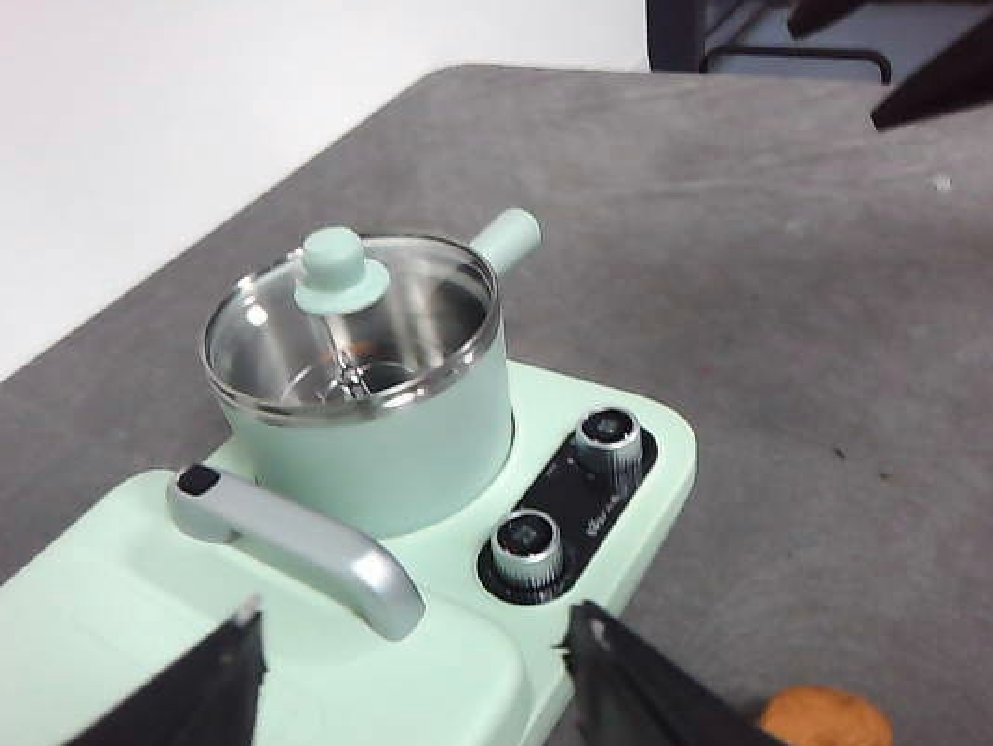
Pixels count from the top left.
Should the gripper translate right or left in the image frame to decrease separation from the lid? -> Left
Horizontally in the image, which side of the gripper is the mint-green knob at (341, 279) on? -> Left
